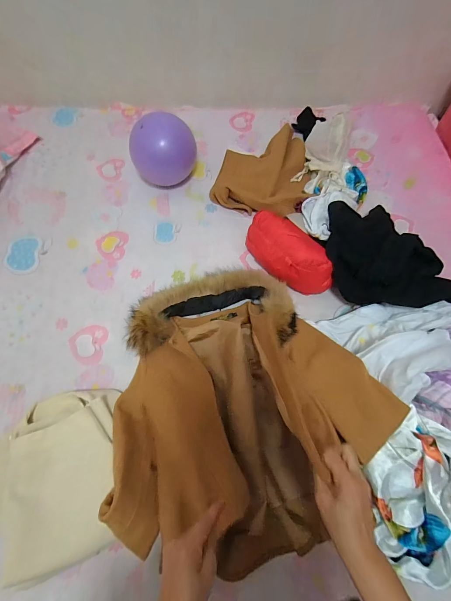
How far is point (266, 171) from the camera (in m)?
0.898
